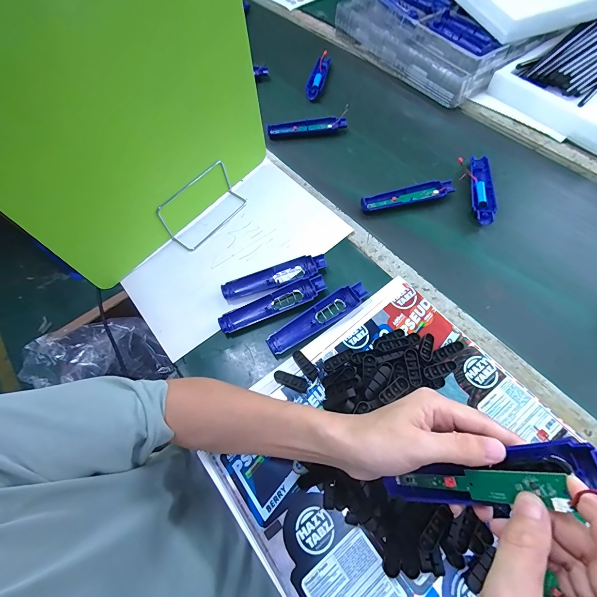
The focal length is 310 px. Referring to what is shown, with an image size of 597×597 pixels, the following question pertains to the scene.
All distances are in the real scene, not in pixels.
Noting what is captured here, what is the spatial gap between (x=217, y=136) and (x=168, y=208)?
147 millimetres

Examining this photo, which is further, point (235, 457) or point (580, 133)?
point (580, 133)

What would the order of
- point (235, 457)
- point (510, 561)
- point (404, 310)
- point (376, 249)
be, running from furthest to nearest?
point (376, 249) → point (404, 310) → point (235, 457) → point (510, 561)

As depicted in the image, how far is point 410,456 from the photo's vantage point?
0.232m

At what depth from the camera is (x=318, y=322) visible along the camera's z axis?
474mm

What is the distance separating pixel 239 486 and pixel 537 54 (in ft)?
3.333

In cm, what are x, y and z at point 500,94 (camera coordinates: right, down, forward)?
(44.9, -45.5, 69.1)

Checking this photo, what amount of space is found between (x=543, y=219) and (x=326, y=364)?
478mm

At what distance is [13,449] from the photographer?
222 mm

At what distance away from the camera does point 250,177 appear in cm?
62.2

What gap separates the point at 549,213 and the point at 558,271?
0.125 metres

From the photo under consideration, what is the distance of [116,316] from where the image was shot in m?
0.939

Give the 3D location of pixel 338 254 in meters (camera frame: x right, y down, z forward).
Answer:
(0.070, -0.075, 0.534)

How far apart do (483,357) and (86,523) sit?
0.471m

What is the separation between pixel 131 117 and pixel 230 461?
16.16 inches

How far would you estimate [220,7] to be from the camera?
360 mm

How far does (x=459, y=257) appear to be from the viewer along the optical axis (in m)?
0.534

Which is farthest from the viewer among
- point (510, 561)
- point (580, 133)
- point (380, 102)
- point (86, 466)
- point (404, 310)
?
point (380, 102)

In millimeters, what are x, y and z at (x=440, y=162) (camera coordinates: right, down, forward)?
(294, -281, 643)

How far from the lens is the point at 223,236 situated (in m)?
0.561

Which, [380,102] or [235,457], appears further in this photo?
[380,102]

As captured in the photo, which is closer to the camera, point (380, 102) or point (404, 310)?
point (404, 310)

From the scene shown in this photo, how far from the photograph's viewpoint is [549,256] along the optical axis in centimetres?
51.9
